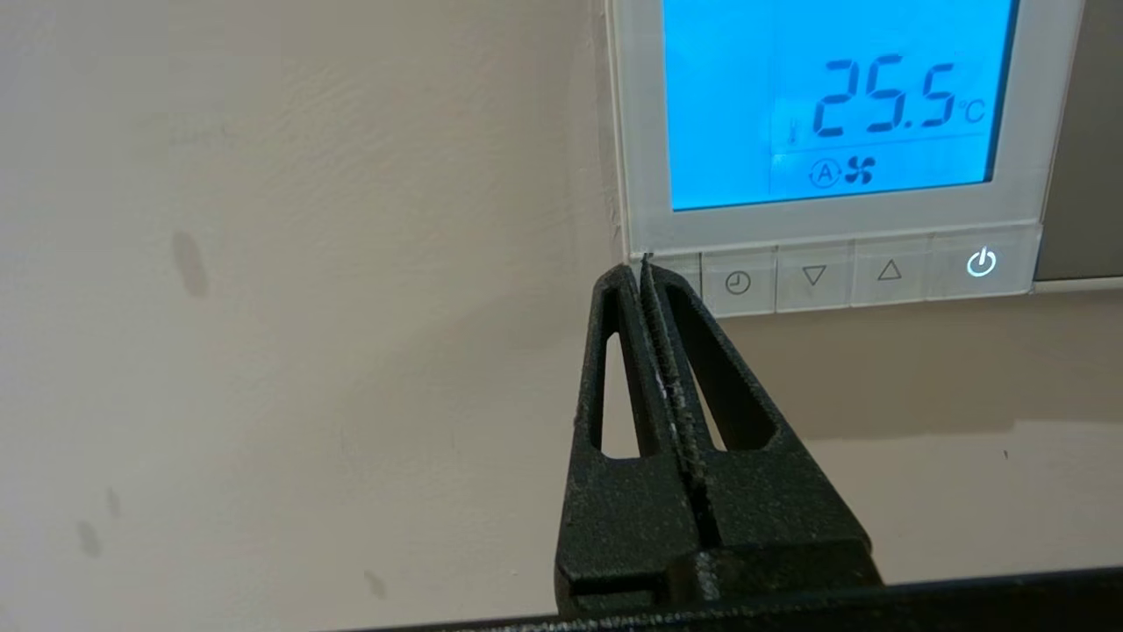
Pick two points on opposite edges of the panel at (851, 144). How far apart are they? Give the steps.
Physical size ≈ 8.2 cm
Opposite edges: (620, 162), (1060, 128)
Size in pixels = √((1060 − 620)² + (162 − 128)²) = 441 px
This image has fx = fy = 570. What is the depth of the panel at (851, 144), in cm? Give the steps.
Depth = focal length × physical size ÷ size in pixels = 570 × 8.2 ÷ 441 = 10.6 cm
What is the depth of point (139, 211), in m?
0.133
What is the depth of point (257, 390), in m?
0.148
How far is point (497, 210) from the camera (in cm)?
13.0
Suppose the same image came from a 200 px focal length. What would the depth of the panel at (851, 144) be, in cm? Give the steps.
Depth = focal length × physical size ÷ size in pixels = 200 × 8.2 ÷ 441 = 3.7 cm
